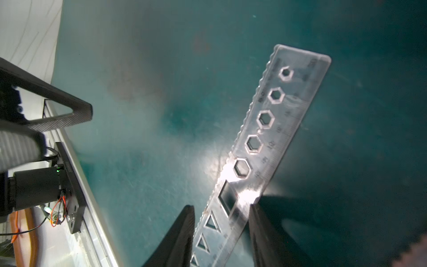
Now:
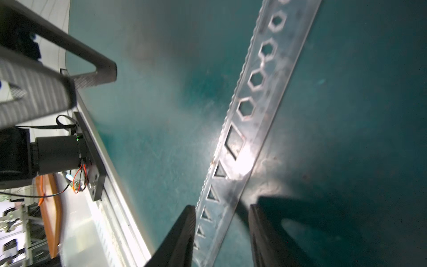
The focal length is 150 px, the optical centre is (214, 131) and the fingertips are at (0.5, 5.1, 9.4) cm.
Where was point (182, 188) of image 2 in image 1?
[153, 216]
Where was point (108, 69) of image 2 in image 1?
[84, 110]
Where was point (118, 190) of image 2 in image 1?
[97, 220]
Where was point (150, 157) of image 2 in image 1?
[127, 187]
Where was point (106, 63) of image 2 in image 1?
[82, 105]
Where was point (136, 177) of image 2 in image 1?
[114, 207]
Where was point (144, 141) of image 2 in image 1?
[121, 172]
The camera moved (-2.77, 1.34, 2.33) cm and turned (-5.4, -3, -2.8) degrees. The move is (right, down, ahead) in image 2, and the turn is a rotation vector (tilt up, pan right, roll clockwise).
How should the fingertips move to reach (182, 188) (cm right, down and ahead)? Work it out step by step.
Match in image 1: (153, 216)
Lens distortion: small
Corrected for the turn = (153, 216) rotated by (5.4, 3, 2.8) degrees = (161, 194)
Disparity in x = 161 - 182 = -21 px
Pixels from centre = 161 - 214 = -53 px
Depth = (focal length * move right - pixels from centre * move ahead) / disparity = (150 * (-2.77) - (-53) * 2.33) / (-21) = (-415.5 - (-123.49)) / (-21) = -292.01 / (-21) = 13.9 cm
Right of the camera ≈ -3.1 cm
Down from the camera ≈ 5.0 cm
Offset = (right, down, depth) - fingertips = (-3.1, 5.0, 13.9) - (0.5, 5.1, 9.4) = (-3.6, -0.1, 4.5) cm
Would the fingertips close on that exact spot? no
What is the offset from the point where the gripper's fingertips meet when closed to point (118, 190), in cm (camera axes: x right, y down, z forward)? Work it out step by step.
Match in image 1: (97, 220)
Lens distortion: small
Corrected for the turn = (97, 220) rotated by (5.4, 3, 2.8) degrees = (111, 194)
Disparity in x = 111 - 118 = -7 px, too small to triangulate
Depth by eye ≈ 22.4 cm
Right of the camera ≈ -14.5 cm
Down from the camera ≈ 8.2 cm
Offset = (right, down, depth) - fingertips = (-14.5, 8.2, 22.4) - (0.5, 5.1, 9.4) = (-15.0, 3.1, 13.0) cm
Would the fingertips close on that exact spot? no
